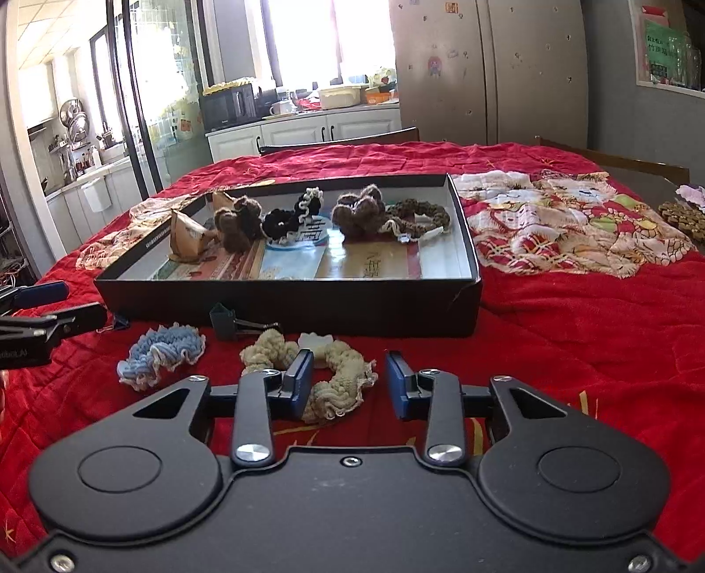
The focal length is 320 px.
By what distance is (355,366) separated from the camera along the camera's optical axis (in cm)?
16.4

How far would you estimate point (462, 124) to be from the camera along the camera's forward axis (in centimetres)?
130.1

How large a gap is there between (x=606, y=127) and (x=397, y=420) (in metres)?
1.599

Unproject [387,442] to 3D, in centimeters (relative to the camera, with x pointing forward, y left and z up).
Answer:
(13.8, -1.7, -7.6)

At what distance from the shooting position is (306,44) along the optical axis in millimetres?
1952

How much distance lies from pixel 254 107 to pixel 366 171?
1752 mm

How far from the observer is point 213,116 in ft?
6.449

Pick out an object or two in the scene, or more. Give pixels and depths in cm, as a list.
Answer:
- blue scrunchie [161, 354]: 16.9 cm
- dark green binder clip [229, 321]: 20.5 cm
- red quilt [573, 318]: 18.3 cm
- cream scrunchie [338, 377]: 15.8 cm
- black box [282, 303]: 20.1 cm

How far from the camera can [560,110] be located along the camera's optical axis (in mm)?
1121

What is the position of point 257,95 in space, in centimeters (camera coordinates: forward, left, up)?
(185.6, 60.8, 119.1)

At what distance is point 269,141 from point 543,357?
209.8 centimetres

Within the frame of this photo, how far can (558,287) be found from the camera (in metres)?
0.211

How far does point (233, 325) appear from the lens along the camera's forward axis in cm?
20.6

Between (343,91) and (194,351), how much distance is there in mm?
2026

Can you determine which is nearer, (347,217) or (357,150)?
(347,217)

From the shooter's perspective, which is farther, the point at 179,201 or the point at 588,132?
the point at 588,132

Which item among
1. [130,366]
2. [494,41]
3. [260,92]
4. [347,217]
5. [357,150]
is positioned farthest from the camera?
[260,92]

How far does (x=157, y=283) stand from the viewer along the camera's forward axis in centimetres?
21.5
